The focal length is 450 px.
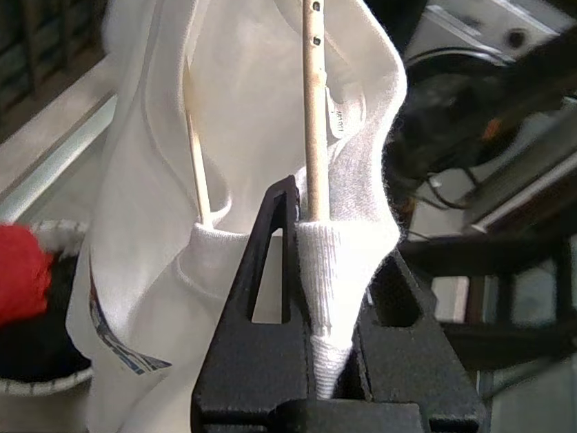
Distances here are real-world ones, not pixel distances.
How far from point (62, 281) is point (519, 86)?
35.35 inches

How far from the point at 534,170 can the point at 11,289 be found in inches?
57.35

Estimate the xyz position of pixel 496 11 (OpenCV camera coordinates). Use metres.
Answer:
(0.514, -0.509, 1.110)

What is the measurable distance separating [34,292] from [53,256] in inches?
3.99

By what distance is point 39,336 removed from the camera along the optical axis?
2.768 feet

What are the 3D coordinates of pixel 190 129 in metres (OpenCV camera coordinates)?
(-0.048, -0.042, 0.214)

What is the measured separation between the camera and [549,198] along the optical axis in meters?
1.399

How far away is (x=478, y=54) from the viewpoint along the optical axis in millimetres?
1198

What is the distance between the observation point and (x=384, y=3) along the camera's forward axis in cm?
70.2

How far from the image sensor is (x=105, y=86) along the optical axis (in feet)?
4.253

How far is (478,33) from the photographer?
116.2 cm

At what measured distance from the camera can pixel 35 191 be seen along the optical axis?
1.119m

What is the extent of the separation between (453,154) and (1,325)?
86.1cm

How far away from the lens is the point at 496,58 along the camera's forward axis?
118.1cm
